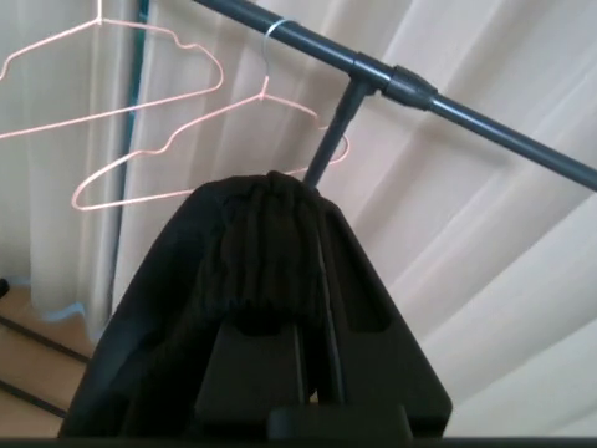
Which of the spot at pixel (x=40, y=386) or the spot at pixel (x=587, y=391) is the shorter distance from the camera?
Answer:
The spot at pixel (x=587, y=391).
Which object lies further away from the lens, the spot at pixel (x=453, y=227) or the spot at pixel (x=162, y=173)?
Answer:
The spot at pixel (x=162, y=173).
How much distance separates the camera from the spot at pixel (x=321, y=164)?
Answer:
19.4 inches.
